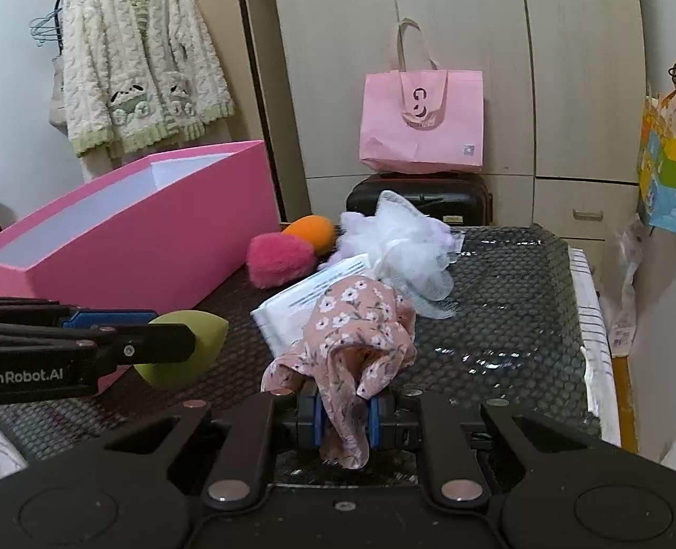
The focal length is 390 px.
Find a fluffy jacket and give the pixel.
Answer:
(138, 63)

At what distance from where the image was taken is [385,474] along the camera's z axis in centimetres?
15.9

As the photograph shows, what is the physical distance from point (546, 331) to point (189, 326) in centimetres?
22.4

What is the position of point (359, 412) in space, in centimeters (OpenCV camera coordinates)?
(0.6, 4.2, 11.5)

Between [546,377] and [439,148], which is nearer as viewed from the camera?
[546,377]

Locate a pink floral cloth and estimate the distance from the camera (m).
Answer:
(350, 344), 0.115 m

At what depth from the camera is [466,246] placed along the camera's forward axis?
0.346 m

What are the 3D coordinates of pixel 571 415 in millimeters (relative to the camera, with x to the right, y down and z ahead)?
(131, 78, 183)

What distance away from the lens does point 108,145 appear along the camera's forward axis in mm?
934

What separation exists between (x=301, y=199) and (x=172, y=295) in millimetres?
1208

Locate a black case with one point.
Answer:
(418, 197)

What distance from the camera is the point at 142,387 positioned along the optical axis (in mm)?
250

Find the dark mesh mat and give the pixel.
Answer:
(499, 302)

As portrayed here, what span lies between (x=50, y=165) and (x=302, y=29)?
1142 mm

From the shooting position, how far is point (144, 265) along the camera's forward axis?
27.7cm

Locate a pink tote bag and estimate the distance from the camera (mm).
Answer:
(421, 122), 909 mm

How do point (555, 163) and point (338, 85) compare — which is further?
point (338, 85)

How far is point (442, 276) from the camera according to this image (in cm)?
26.7

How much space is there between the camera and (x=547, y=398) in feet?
0.644

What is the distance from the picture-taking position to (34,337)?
4.36 inches

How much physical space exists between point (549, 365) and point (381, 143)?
0.834 m

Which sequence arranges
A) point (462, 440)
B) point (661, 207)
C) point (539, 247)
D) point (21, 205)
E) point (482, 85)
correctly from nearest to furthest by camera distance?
point (462, 440), point (539, 247), point (661, 207), point (482, 85), point (21, 205)
